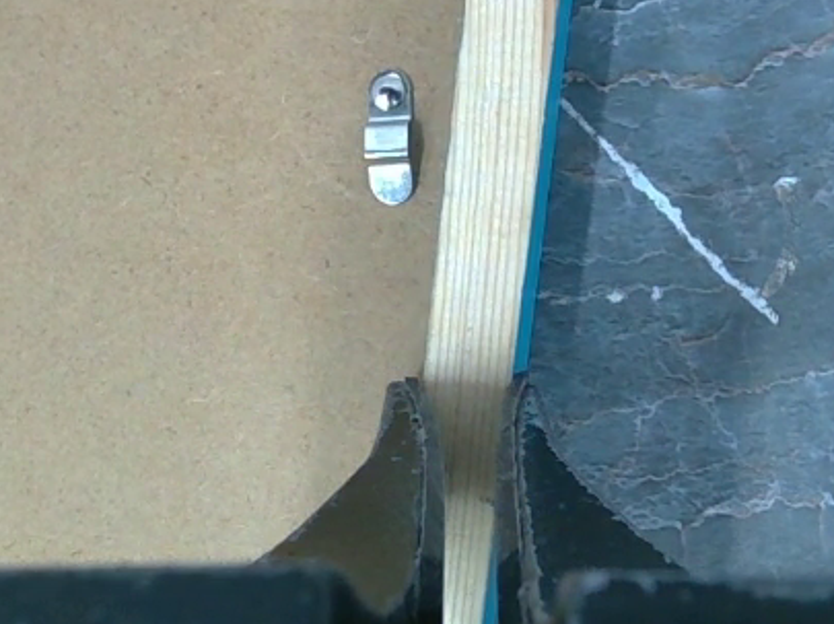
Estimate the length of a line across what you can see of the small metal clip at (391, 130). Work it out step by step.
Physical size ≈ 2.3 cm
Opposite edges: (391, 71), (391, 204)
Apparent size = 204 - 71 = 133 px
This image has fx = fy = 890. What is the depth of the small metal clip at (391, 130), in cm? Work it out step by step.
Distance = focal length * physical size / apparent size = 890 * 2.3 / 133 = 15.4 cm
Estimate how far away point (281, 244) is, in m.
0.161
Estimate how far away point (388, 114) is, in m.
0.155
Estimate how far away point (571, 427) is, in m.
0.161
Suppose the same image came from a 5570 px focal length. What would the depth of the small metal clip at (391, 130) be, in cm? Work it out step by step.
Distance = focal length * physical size / apparent size = 5570 * 2.3 / 133 = 96.3 cm
